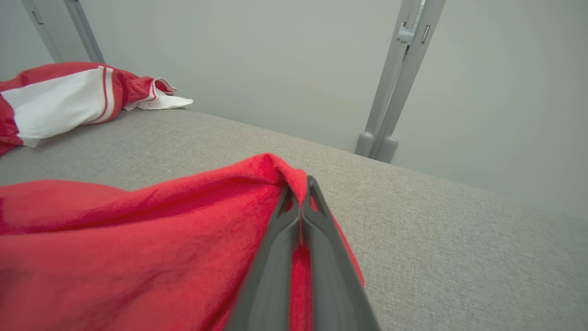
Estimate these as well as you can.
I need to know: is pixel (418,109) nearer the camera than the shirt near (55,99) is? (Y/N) N
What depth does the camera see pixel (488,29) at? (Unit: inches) 16.1
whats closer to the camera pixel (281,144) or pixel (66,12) pixel (281,144)
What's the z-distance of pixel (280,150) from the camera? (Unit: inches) 13.0
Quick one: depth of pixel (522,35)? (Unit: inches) 15.6
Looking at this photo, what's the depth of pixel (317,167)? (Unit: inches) 12.0
